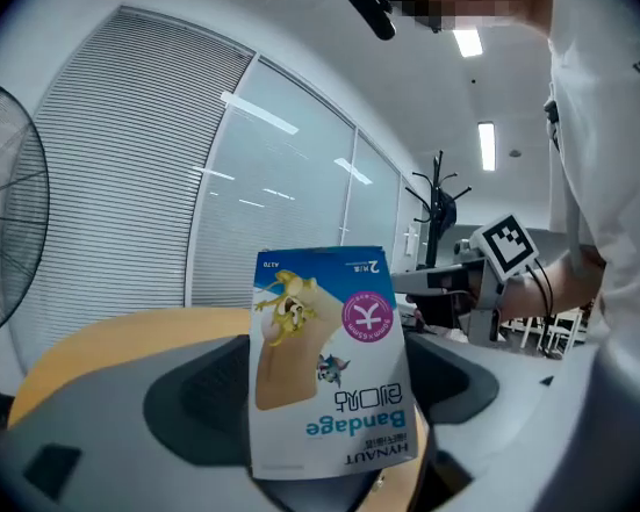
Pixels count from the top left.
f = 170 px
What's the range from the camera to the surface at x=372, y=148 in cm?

171

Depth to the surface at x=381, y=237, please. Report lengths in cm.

202

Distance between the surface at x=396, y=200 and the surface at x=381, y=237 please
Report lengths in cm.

65

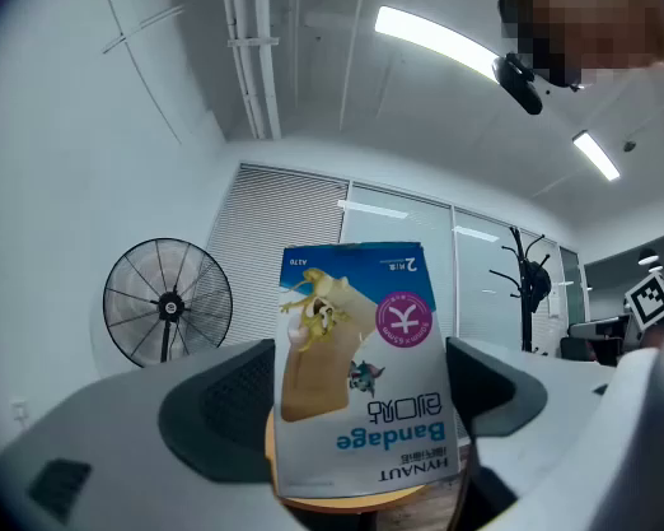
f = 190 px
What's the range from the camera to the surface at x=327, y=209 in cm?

161

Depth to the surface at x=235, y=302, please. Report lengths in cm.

140

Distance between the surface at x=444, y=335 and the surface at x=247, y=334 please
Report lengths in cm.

158

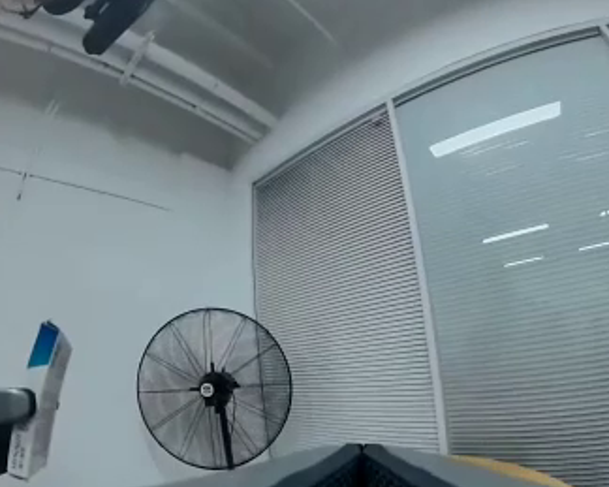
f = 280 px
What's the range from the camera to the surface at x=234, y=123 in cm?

201

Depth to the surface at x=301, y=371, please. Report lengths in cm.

141

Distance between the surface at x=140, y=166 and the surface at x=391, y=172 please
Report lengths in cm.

160

